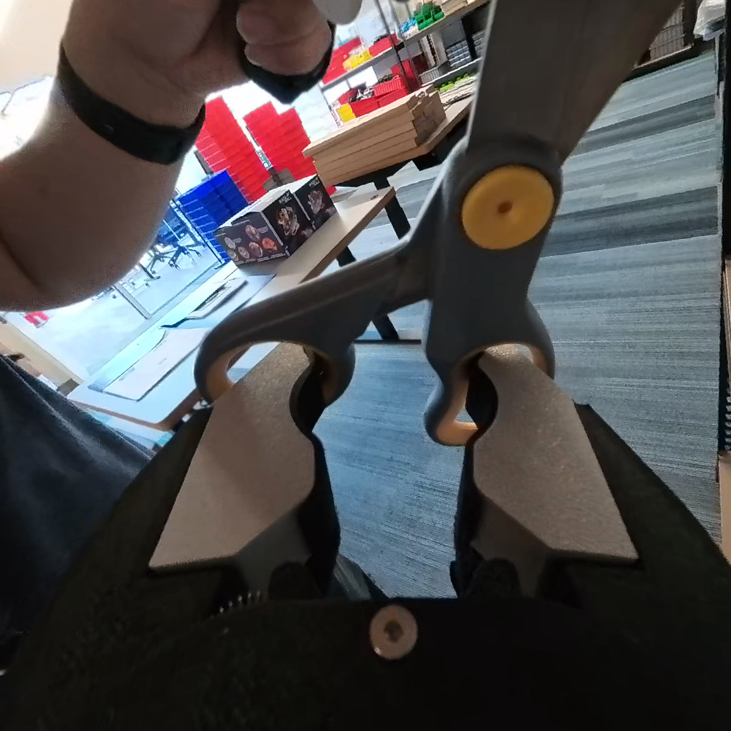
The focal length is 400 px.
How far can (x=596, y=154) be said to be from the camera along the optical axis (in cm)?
267.3

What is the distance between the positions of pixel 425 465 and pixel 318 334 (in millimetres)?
1453

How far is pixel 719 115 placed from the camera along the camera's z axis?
226.7 cm

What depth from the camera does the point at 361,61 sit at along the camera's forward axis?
457.4cm

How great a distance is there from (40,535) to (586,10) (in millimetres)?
287

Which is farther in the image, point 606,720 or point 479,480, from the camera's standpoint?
point 479,480

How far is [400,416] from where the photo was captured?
1.734 meters

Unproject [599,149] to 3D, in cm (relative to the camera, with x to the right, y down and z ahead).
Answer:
(169.1, -155.6, 270.8)

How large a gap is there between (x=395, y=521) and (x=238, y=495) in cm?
140.8

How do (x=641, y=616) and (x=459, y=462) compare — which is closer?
(x=641, y=616)

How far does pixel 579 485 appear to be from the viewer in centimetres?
7.1

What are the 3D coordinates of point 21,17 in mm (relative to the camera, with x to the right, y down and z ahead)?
(-3322, -3404, 4144)

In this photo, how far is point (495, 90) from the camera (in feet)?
0.200

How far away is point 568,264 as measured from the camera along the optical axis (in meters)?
1.925

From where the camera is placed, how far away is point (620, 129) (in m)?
2.797

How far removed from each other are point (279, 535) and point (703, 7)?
113.30 inches

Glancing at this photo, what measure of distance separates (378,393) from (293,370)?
182.7cm

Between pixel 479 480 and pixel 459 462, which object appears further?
pixel 459 462

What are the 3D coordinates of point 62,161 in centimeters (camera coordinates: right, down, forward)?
(-16.6, -11.3, 23.6)

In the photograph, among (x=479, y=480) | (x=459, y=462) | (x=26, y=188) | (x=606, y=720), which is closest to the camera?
(x=606, y=720)

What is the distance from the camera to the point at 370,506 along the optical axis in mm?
1480

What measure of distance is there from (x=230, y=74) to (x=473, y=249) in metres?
0.175

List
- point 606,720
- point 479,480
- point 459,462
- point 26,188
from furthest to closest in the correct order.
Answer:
point 459,462
point 26,188
point 479,480
point 606,720
